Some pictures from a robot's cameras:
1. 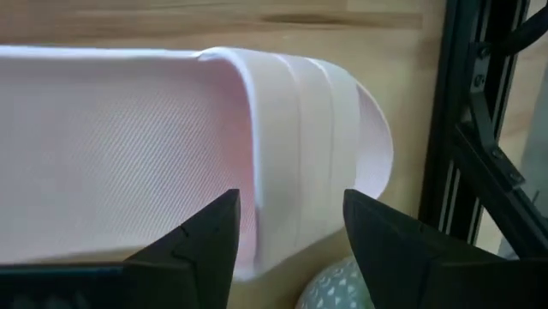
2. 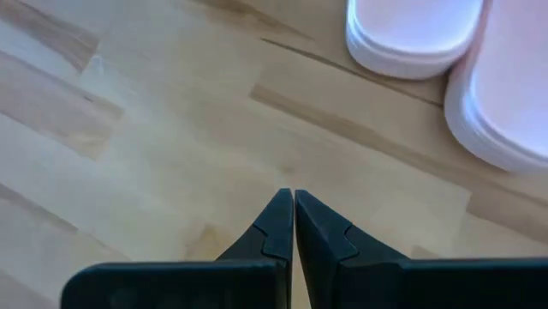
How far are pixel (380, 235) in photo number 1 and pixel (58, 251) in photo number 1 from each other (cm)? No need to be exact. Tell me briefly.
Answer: Somewhere around 15 centimeters.
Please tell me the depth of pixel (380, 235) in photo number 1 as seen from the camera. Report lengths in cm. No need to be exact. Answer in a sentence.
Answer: I'd estimate 8 centimeters.
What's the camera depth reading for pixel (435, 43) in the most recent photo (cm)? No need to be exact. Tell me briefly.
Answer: Roughly 16 centimeters.
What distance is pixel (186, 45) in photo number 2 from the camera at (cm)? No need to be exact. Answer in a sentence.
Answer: That's 21 centimeters.
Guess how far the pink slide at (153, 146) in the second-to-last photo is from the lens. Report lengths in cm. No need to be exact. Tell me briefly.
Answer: Depth: 14 centimeters.
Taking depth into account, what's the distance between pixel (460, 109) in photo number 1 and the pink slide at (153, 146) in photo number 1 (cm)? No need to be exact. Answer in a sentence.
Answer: I'd say 25 centimeters.
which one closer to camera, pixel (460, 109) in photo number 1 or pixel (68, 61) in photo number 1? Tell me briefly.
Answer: Pixel (68, 61) in photo number 1.
